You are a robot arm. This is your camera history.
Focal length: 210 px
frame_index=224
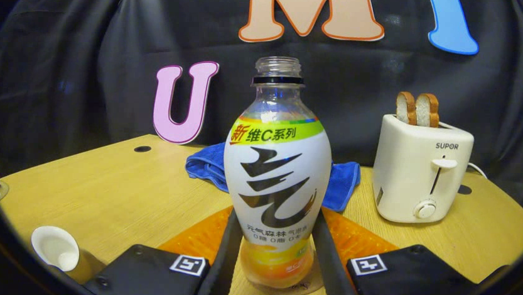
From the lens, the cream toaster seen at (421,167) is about 208mm away.
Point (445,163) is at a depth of 180mm.
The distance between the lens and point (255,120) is 97mm.
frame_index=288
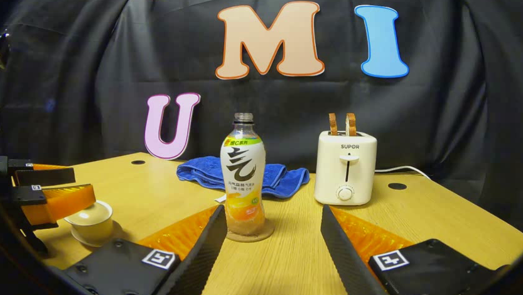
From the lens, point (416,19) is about 408mm away.
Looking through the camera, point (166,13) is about 691mm away.
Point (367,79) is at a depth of 542mm.
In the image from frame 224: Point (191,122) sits 653mm from the camera.
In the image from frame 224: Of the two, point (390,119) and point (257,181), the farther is point (390,119).
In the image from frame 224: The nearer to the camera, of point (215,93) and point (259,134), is point (259,134).
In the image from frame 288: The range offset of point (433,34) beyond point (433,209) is 91mm.
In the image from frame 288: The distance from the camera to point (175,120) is 793mm.
